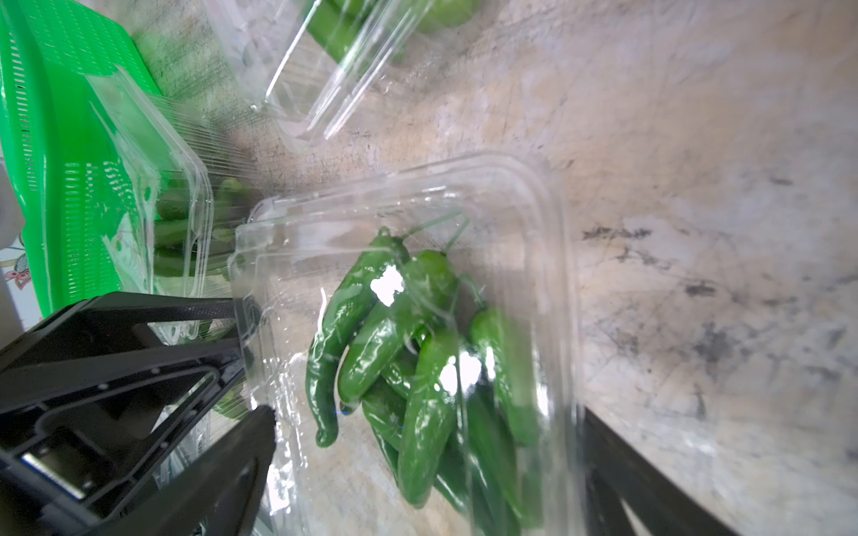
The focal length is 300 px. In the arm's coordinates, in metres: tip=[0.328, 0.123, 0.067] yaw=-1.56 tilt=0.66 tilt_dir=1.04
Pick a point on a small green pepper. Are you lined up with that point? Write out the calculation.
Small green pepper: pixel (353, 300)
Spot straight below the gripper: (445, 402)
Error right in the picture ≈ -0.046 m
Error up in the picture ≈ 0.027 m
Picture right, in the arm's axes = (cos(yaw), sin(yaw)) = (cos(-1.56), sin(-1.56)) = (0.011, -1.000)
Picture up, in the arm's axes = (-sin(yaw), cos(yaw)) = (1.000, 0.011)
Move = error right * picture right + error up * picture up = -0.046 * (0.011, -1.000) + 0.027 * (1.000, 0.011) = (0.026, 0.046) m
Goal = tip + move = (0.328, 0.123) + (0.026, 0.046) = (0.354, 0.169) m
Length of the move = sqrt(0.026^2 + 0.046^2) = 0.053 m
Lined up (within 0.02 m)? 0.053 >= 0.02, so no
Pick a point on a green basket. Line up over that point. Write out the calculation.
Green basket: pixel (76, 173)
Spot straight below the gripper: (445, 402)
Error right in the picture ≈ -0.348 m
Error up in the picture ≈ 0.093 m
Picture right, in the arm's axes = (cos(yaw), sin(yaw)) = (cos(-1.56), sin(-1.56)) = (0.011, -1.000)
Picture up, in the arm's axes = (-sin(yaw), cos(yaw)) = (1.000, 0.011)
Move = error right * picture right + error up * picture up = -0.348 * (0.011, -1.000) + 0.093 * (1.000, 0.011) = (0.089, 0.349) m
Goal = tip + move = (0.328, 0.123) + (0.089, 0.349) = (0.417, 0.472) m
Length of the move = sqrt(0.089^2 + 0.349^2) = 0.360 m
Lined up to begin with (within 0.02 m)? 0.360 >= 0.02, so no
